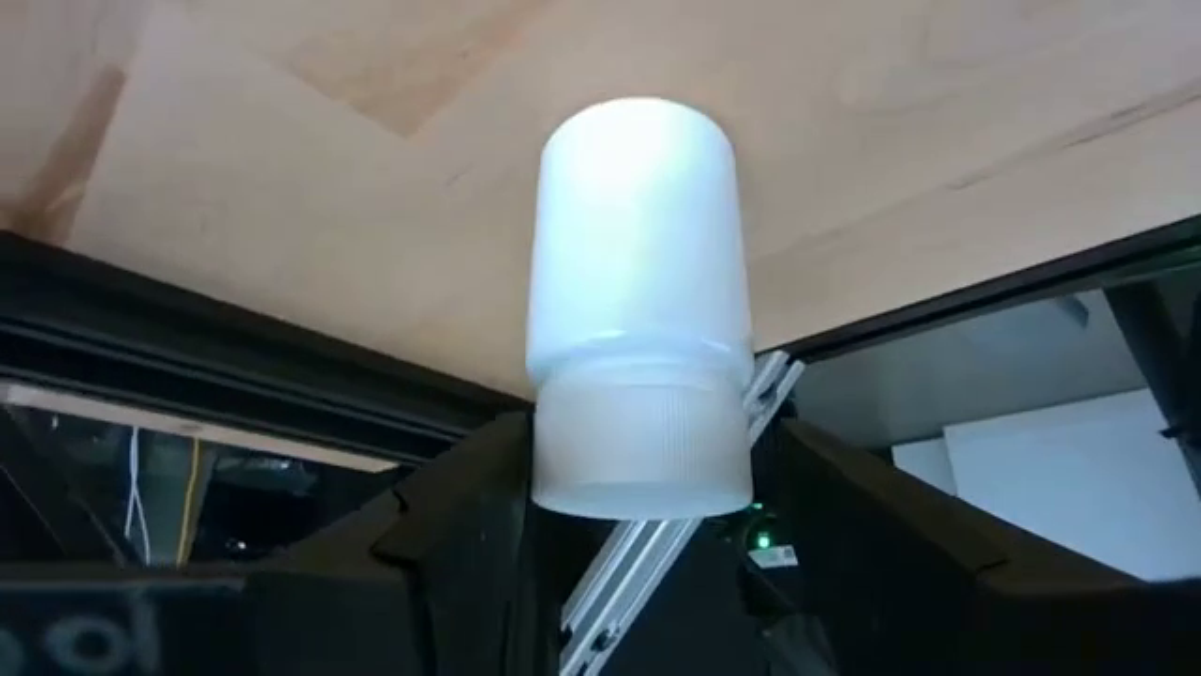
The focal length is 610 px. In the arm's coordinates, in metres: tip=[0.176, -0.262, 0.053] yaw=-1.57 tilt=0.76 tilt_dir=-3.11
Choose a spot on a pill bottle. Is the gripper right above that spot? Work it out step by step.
Pill bottle: pixel (638, 308)
Spot straight below the gripper: (661, 449)
Error right in the picture: about -0.004 m
Error up in the picture: about 0.022 m
Picture right, in the arm's axes = (cos(yaw), sin(yaw)) = (cos(-1.57), sin(-1.57)) = (0.001, -1.000)
Picture up, in the arm's axes = (-sin(yaw), cos(yaw)) = (1.000, 0.001)
Move = error right * picture right + error up * picture up = -0.004 * (0.001, -1.000) + 0.022 * (1.000, 0.001) = (0.022, 0.004) m
New position = tip + move = (0.176, -0.262) + (0.022, 0.004) = (0.198, -0.258) m
Length of the move = sqrt(0.022^2 + 0.004^2) = 0.022 m
Lined up (within 0.02 m)? 0.022 >= 0.02, so no
